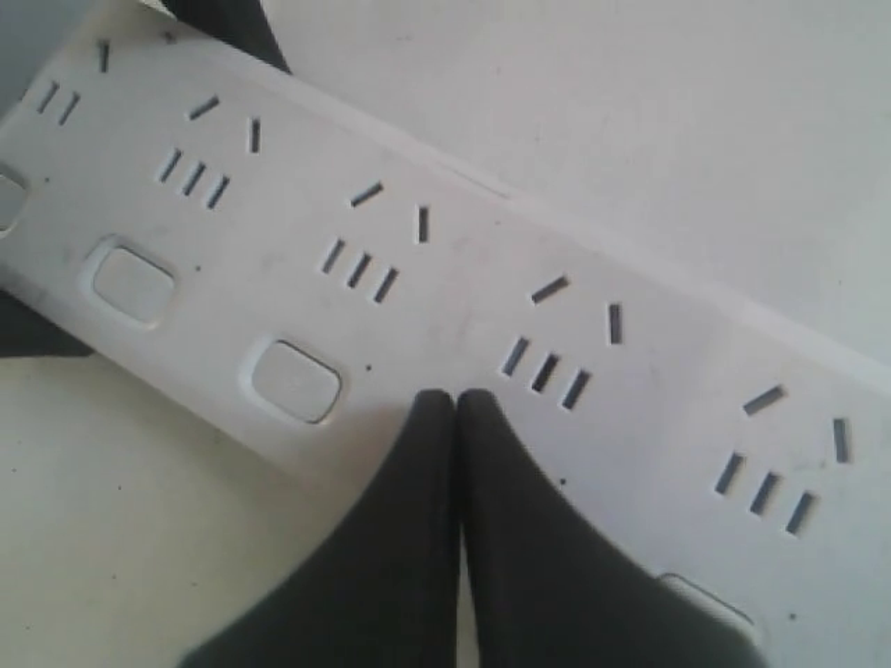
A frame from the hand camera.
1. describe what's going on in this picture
a white power strip with a row of slotted sockets and rounded buttons runs diagonally across a pale surface. dark gripper fingers poke in from the bottom, and more dark shapes show at the upper left and left edge. the shot is a bit soft and taken from close up.
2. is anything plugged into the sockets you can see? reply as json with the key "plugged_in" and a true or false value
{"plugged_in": false}
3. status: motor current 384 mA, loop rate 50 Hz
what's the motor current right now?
the motor current is 384 mA.
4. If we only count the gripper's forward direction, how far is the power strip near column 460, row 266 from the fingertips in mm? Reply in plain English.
14 millimeters in the pointing direction.
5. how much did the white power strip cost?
can't tell from the photo
